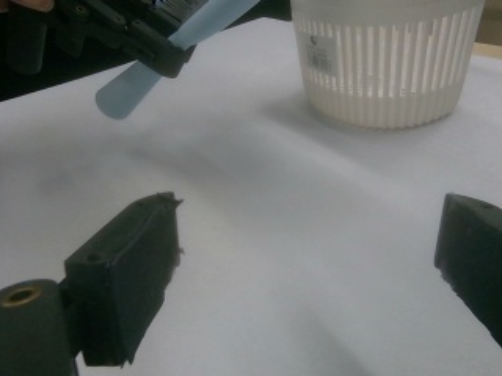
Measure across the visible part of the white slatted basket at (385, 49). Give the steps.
Physical size ≈ 12.9 cm
Edges: (301, 64), (466, 64)
Apparent size = 466 - 301 = 165 px
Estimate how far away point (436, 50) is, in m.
0.241
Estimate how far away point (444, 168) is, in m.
0.238
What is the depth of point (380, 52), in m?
0.243
